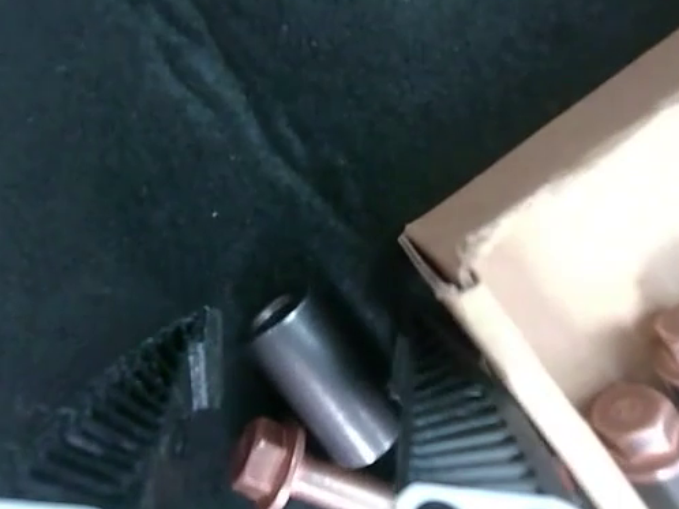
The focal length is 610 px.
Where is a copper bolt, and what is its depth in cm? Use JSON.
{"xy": [273, 470], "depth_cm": 14.0}
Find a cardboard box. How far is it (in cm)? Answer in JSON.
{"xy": [554, 255], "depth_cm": 13.9}
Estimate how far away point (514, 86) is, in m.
0.137
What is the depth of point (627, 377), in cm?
14.5
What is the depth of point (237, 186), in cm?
14.0
